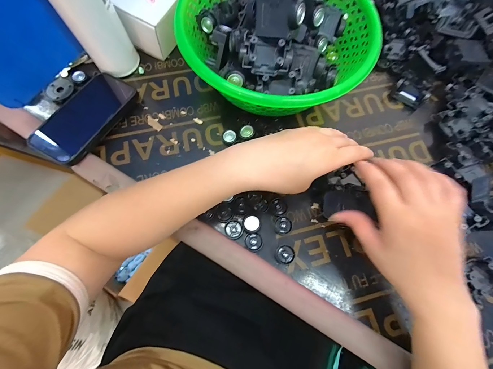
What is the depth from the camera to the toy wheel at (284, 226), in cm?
29.5
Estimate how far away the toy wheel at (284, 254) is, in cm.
28.4
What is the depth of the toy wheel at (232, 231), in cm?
28.8
